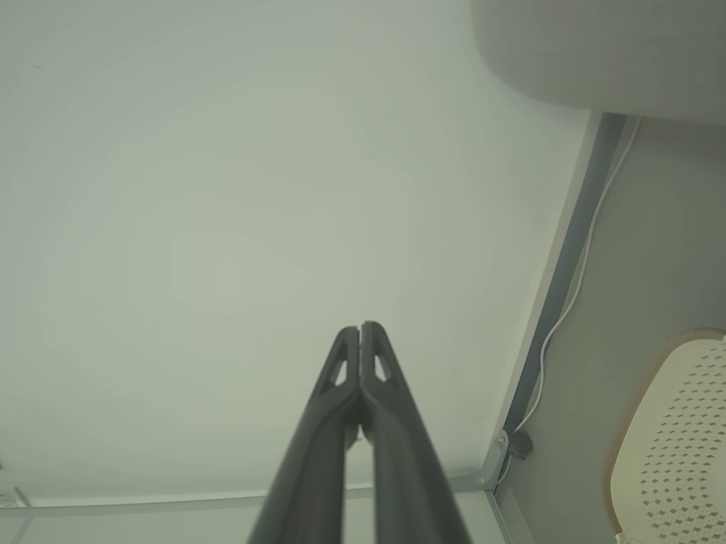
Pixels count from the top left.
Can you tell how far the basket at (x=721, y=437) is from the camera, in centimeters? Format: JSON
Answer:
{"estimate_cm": 42.3}
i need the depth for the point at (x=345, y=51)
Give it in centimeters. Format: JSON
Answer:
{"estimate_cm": 54.9}
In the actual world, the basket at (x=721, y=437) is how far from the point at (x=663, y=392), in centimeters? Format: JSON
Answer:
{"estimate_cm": 12.0}
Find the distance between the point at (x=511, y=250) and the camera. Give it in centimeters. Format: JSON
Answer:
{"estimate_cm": 72.9}
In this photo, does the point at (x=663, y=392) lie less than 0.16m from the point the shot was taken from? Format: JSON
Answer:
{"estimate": false}
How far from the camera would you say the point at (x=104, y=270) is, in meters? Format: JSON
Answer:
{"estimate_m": 0.629}
